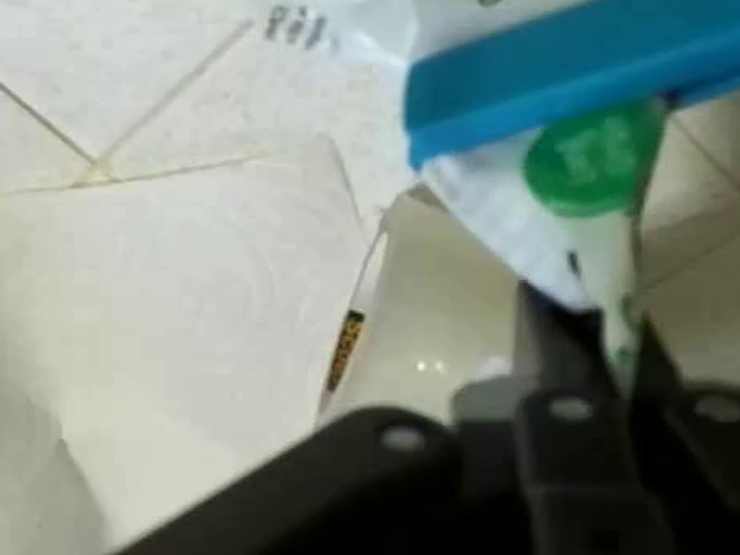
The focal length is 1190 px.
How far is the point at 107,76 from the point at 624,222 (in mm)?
155

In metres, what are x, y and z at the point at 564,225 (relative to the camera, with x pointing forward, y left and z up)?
(0.146, -0.024, 0.006)

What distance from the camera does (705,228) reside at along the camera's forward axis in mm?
270

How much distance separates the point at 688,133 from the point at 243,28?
0.322ft

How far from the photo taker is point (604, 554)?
3.82 inches

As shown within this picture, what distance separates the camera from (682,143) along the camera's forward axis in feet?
0.840

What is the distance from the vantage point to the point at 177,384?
1.054 feet

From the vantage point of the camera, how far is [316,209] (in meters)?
0.279

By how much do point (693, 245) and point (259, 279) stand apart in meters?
0.104

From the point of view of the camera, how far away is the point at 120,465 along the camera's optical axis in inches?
13.56

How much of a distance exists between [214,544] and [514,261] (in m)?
0.060

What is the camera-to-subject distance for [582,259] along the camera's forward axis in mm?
146

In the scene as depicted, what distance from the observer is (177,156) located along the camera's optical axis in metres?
0.276

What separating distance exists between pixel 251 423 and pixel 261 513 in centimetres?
22.1

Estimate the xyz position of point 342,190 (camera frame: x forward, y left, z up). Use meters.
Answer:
(0.275, 0.006, 0.020)

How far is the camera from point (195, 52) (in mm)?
258

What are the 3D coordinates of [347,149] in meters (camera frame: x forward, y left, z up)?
(0.268, 0.005, 0.029)

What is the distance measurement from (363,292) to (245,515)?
0.611 ft
